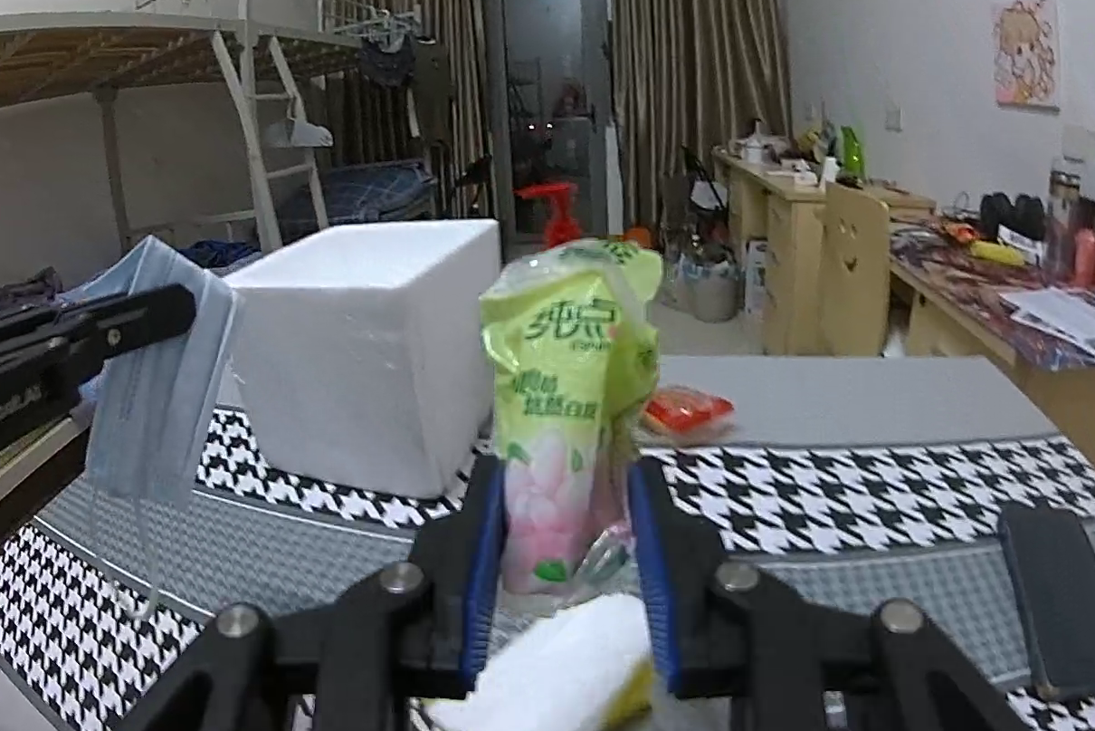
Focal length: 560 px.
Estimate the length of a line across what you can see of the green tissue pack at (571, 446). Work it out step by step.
True size ~ 7.4 cm
Opposite edges: (571, 245), (571, 579)
Apparent size = 579 - 245 = 334 px
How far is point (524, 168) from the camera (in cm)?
391.5
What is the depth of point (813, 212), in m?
1.654
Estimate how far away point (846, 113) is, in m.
2.350
